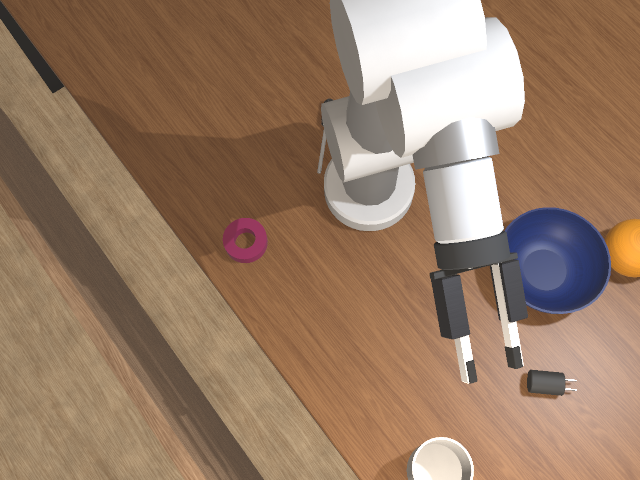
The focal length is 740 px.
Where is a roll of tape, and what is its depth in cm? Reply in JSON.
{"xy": [245, 228], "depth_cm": 109.4}
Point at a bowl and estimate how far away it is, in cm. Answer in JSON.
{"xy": [559, 259], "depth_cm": 108.0}
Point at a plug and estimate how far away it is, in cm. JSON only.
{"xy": [547, 382], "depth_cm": 99.7}
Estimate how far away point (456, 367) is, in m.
1.035
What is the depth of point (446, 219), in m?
0.674
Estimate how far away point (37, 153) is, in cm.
202.6
